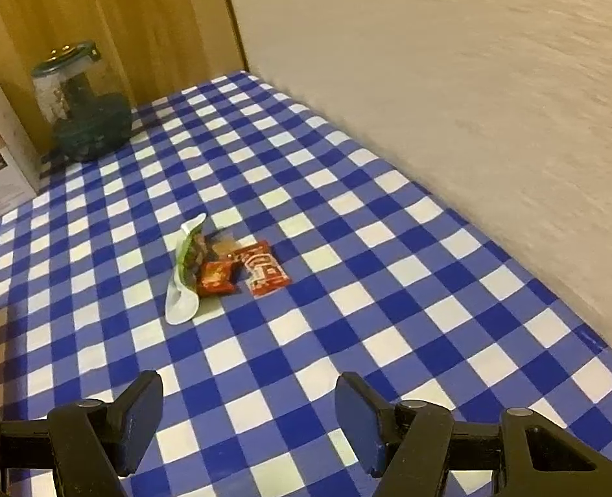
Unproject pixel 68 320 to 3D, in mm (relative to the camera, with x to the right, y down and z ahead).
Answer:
(-225, 68, 419)

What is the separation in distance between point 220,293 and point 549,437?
35.6 cm

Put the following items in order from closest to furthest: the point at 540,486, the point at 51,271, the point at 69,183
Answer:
the point at 540,486 → the point at 51,271 → the point at 69,183

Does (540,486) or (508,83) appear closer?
(540,486)

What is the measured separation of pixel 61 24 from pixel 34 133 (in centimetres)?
18.5

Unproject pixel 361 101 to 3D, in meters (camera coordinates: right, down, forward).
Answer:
(0.064, -0.163, 0.522)

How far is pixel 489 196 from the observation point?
38.7cm

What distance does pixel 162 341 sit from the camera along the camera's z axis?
382mm

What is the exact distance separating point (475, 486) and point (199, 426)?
0.189m

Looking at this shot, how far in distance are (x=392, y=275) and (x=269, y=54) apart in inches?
18.02

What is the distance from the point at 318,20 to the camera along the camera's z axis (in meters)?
0.516

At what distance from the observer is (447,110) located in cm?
38.9

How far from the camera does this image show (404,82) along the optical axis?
16.85 inches

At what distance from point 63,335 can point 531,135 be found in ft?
1.401

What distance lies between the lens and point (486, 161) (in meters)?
0.371

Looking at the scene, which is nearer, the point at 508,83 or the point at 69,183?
the point at 508,83

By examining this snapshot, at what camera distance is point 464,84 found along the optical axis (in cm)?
35.3

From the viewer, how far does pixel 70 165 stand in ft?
2.184

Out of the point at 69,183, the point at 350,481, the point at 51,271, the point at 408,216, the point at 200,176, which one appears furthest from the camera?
the point at 69,183

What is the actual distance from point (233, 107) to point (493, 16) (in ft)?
1.536

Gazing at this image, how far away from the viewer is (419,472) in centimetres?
7.0

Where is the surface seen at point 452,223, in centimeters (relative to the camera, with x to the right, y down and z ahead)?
(13.3, -2.3, 42.6)
